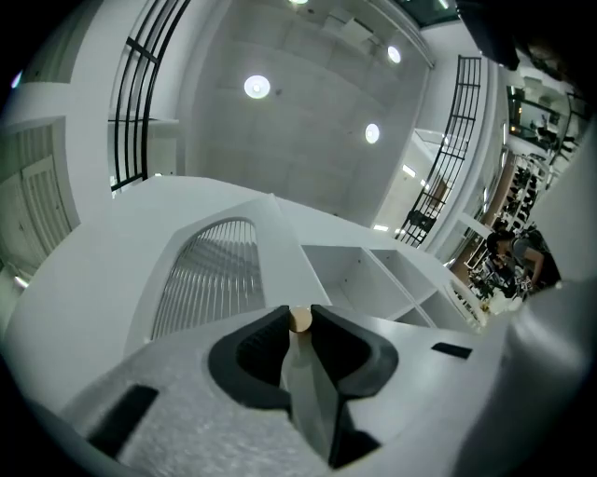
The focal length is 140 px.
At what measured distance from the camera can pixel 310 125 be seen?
3680 mm

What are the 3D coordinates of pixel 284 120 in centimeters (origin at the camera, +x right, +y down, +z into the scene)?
(-42.4, -349.6, 345.9)

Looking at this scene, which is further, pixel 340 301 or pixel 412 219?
pixel 412 219

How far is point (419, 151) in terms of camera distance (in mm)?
3929

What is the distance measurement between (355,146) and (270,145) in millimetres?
2904

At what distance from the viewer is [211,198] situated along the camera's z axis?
1.180 m

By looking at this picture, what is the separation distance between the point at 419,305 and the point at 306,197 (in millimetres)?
5056

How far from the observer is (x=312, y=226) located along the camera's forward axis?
1252mm

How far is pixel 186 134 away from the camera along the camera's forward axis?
6.948 feet

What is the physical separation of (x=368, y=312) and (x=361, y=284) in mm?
124

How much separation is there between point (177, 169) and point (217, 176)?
1.505 meters

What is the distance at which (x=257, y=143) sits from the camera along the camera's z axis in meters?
3.677

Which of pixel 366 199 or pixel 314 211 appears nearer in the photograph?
pixel 314 211

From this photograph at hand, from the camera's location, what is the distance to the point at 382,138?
388.4 cm

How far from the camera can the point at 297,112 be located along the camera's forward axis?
337.8 cm

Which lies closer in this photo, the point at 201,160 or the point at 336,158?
the point at 201,160

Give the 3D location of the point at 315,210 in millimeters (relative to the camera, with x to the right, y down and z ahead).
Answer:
(217, -354, 1737)
